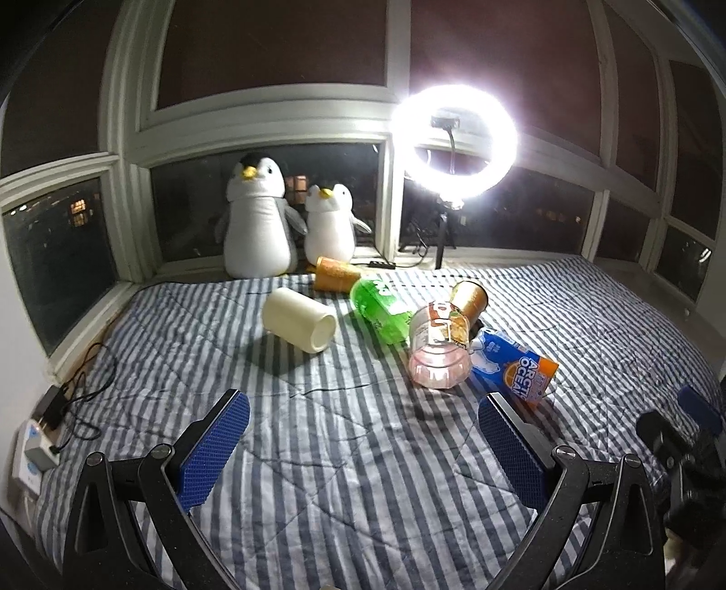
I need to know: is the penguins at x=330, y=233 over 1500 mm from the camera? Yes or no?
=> no
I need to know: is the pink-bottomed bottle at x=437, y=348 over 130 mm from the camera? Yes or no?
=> yes
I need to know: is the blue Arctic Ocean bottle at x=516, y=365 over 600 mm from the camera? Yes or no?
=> no
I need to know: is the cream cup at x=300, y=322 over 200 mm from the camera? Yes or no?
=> yes
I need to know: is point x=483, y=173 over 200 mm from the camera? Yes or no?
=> yes
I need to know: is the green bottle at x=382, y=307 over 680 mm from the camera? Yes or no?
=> no
